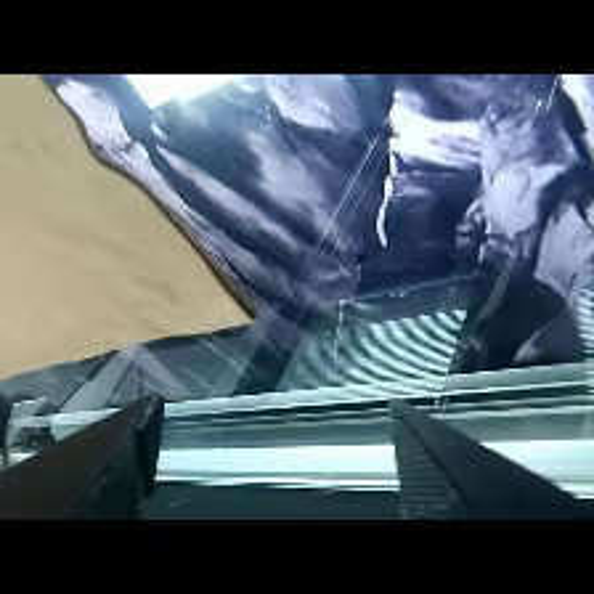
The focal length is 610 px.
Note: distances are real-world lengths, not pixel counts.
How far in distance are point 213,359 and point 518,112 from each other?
0.21 metres

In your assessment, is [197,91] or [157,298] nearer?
[197,91]

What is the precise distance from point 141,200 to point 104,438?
0.571 feet

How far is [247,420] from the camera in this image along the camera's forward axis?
0.38 meters

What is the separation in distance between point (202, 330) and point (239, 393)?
2.09 inches

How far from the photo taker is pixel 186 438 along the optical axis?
17.20 inches

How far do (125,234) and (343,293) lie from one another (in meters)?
0.11

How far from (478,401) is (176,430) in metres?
0.22

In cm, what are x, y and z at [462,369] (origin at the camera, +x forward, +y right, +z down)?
(27.7, 9.2, 1.8)

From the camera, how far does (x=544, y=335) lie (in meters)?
0.24

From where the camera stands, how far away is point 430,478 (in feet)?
0.44

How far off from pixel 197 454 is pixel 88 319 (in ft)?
0.45

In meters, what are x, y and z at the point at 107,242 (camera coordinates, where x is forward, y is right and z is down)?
(0.315, -0.079, -0.045)

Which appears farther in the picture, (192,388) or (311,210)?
(192,388)

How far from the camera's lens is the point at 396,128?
0.21 m

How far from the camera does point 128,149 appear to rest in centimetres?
26.3

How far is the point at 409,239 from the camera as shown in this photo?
238mm

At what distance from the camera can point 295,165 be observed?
0.769ft

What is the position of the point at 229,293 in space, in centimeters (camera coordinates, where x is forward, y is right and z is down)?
(30.4, -1.5, -1.8)

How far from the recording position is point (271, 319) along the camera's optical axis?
0.31 metres
